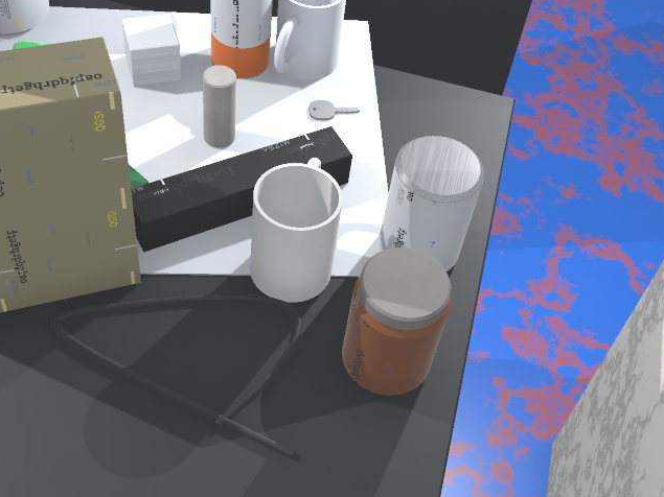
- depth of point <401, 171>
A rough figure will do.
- It's 0.78 m away.
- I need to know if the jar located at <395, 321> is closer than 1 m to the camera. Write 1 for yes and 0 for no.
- 1
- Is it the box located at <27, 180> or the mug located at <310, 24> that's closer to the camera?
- I'd say the box.
